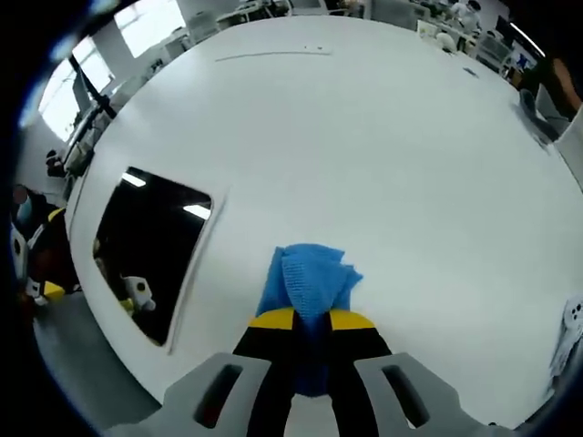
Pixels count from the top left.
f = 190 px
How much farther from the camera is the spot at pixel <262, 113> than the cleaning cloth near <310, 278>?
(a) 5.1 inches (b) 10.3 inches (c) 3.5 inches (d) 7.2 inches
(c)
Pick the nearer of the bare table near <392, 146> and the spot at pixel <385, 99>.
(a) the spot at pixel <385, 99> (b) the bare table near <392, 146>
(b)
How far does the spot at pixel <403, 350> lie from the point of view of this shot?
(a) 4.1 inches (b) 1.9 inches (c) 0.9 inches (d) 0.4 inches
(a)
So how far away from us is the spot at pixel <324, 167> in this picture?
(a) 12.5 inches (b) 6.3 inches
(b)
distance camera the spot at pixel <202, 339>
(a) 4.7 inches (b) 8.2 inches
(a)
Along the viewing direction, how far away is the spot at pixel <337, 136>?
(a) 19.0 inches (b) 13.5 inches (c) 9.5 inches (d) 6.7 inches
(d)
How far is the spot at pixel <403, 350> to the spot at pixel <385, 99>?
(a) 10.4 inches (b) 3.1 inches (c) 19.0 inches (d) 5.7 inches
(a)
